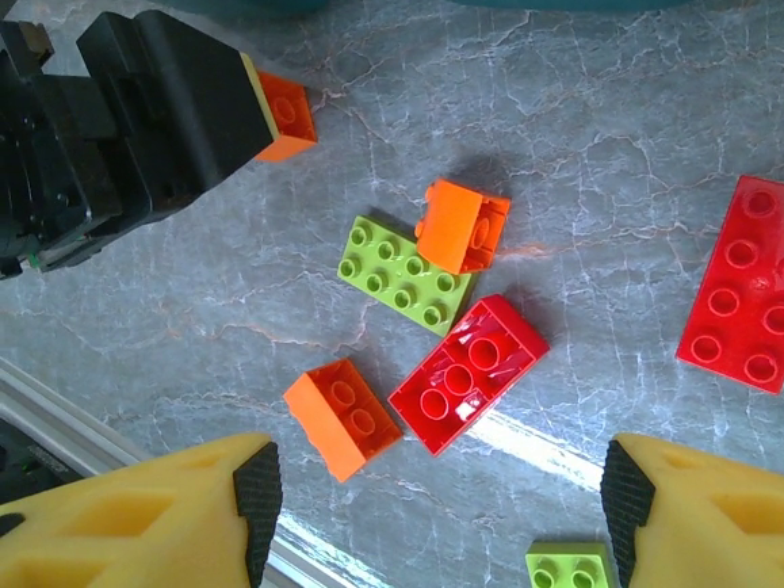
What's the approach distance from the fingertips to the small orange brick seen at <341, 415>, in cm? 11.0 cm
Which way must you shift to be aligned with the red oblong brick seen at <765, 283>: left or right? Right
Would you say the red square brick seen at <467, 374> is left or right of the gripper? Right
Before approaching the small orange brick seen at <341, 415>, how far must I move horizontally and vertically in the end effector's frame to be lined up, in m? Left by 0.043 m and down by 0.091 m
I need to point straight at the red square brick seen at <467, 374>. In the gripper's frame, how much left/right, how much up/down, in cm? Right by 1.1 cm and down by 6.2 cm
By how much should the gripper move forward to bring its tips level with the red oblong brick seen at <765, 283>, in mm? 74 mm
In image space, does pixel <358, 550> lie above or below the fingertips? Below
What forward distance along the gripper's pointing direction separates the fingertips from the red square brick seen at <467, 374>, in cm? 10.2 cm
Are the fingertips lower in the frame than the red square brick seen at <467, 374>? Yes
